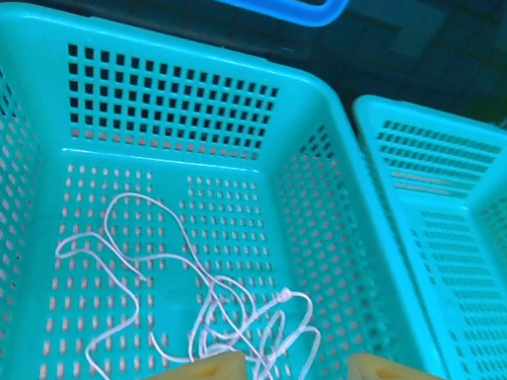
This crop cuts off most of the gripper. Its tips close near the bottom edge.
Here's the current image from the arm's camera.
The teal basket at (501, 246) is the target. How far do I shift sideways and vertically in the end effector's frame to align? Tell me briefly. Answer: You'd move 24.4 cm to the right and 15.1 cm down.
